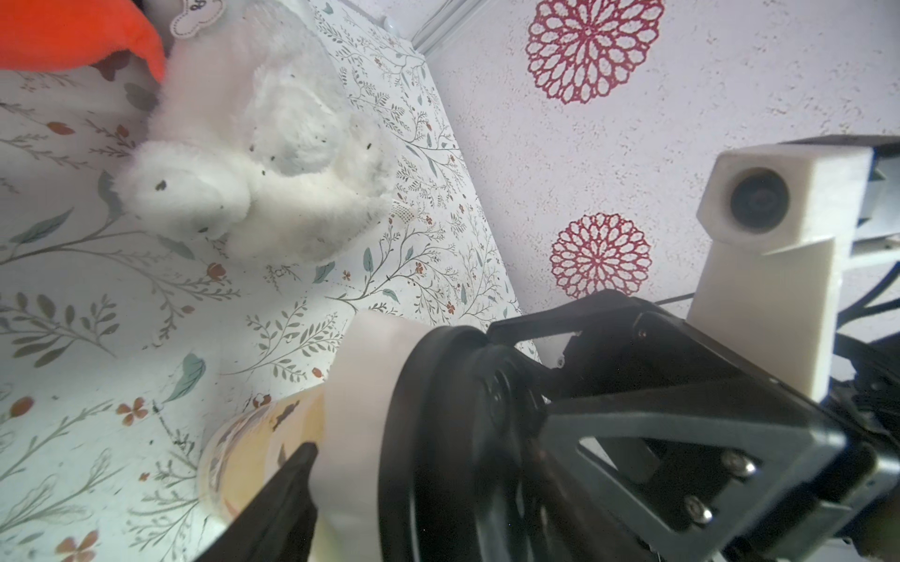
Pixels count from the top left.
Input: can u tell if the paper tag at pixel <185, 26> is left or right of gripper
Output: Left.
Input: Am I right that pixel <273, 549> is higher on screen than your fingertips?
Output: No.
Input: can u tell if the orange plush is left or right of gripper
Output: Left.
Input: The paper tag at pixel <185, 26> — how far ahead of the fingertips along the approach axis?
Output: 6.3 inches.
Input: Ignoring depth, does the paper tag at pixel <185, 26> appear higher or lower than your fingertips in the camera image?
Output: Higher.
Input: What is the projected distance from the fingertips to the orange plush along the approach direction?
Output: 4.9 inches.
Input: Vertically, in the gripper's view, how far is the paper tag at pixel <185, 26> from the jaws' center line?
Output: Up: 5.0 inches.
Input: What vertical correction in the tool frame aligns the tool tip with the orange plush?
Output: Up: 4.6 inches.
